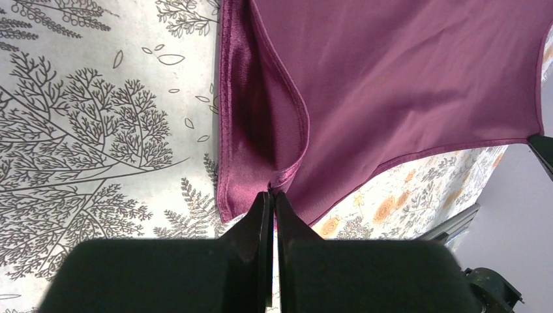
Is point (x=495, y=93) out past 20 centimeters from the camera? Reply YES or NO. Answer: YES
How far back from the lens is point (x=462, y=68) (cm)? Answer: Approximately 29.3 centimeters.
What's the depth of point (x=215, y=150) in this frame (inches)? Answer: The depth is 6.2 inches.
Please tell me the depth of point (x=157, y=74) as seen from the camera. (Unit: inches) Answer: 4.8 inches from the camera.
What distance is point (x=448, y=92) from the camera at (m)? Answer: About 0.298 meters.
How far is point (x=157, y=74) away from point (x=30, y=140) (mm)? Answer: Roughly 53 millimeters.
